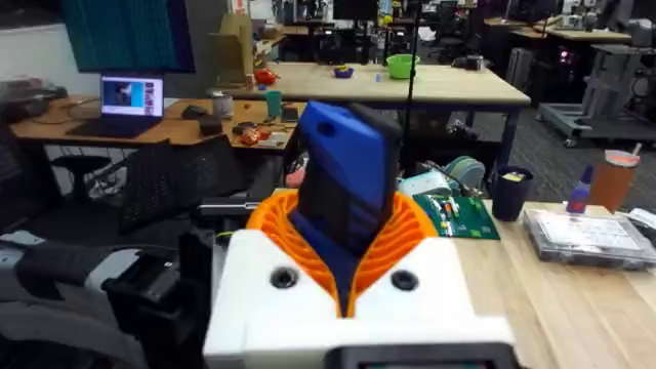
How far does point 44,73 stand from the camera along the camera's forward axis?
7.600ft

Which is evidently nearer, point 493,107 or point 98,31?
point 98,31

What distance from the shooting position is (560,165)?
290.7 cm

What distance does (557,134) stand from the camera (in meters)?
3.506

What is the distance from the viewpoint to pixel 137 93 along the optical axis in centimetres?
174.5

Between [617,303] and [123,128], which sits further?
[123,128]

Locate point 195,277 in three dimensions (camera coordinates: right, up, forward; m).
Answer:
(-0.120, -0.086, 0.329)

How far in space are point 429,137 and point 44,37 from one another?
8.178 ft

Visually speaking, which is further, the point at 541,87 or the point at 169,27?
the point at 541,87

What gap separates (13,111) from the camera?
1.787 meters

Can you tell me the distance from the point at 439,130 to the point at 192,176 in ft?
6.421

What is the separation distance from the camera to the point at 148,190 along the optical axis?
2.973 ft

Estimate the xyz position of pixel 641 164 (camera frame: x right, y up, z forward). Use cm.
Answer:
(246.0, 11.6, 298.2)

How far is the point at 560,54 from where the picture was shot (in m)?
4.155

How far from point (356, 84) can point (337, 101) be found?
0.954 ft

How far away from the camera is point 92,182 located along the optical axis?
2.668m

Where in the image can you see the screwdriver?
(343,185)

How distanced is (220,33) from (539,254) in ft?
7.062
